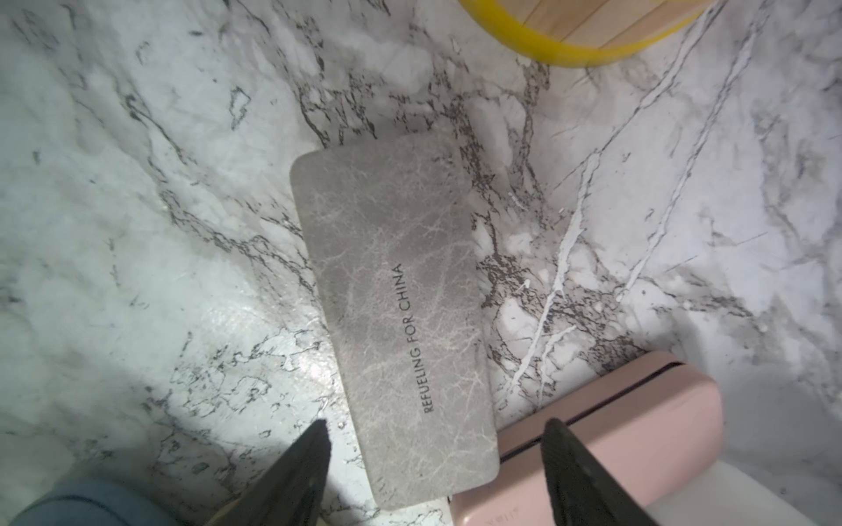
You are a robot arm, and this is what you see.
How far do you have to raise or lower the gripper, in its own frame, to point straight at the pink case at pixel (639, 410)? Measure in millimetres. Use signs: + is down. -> 48
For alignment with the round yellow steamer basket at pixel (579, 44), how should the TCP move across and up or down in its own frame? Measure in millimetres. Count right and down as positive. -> [65, -111]
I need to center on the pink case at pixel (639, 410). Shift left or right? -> right
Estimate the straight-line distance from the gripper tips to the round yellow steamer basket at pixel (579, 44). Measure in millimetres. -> 157
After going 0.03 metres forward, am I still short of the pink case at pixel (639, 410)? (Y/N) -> Y.
